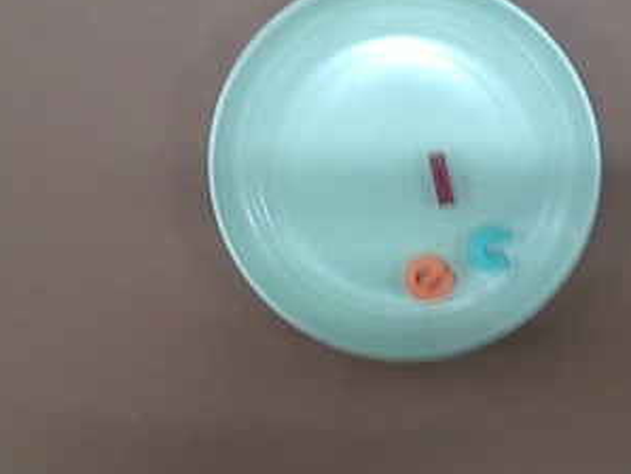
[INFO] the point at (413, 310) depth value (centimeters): 44.3
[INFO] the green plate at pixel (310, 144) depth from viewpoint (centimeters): 43.4
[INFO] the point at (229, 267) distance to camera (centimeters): 46.5
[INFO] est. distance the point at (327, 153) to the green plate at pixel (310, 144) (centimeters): 1.0
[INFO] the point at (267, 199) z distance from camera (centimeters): 44.0
